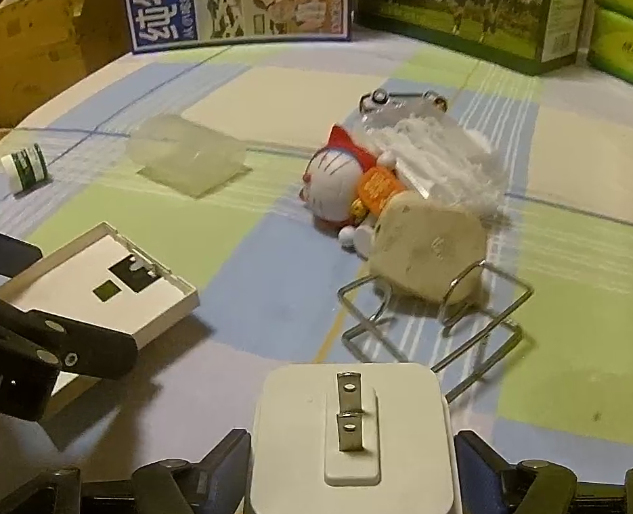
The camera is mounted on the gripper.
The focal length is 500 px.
**Question:** Which sits in front relative to the camera, pixel (293, 506) or pixel (297, 76)?
**Answer:** Pixel (293, 506).

**Question:** What depth would a depth sensor at the camera report for pixel (350, 330)?
**Answer:** Around 221 mm.

**Question:** quick check: pixel (253, 247) or pixel (250, 181) closer to cam?
**Answer:** Pixel (253, 247).

**Question:** From the camera's point of view, which is nearer: pixel (421, 82) or pixel (47, 424)?
**Answer:** Pixel (47, 424).

**Question:** Measure pixel (421, 82) to pixel (47, 424), straight line.
**Answer:** Around 424 mm.

